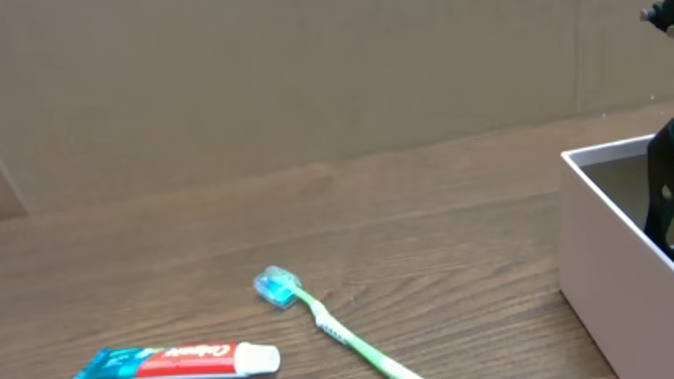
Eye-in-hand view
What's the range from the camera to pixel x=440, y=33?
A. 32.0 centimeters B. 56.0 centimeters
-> B
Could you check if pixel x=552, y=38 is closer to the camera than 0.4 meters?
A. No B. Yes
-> A
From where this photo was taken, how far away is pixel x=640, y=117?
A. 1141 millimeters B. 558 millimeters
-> B
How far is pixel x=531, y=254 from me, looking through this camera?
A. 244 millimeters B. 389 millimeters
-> B
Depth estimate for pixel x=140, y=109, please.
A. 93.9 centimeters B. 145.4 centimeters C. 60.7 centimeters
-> C
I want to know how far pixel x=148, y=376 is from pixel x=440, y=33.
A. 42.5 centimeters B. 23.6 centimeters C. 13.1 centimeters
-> A
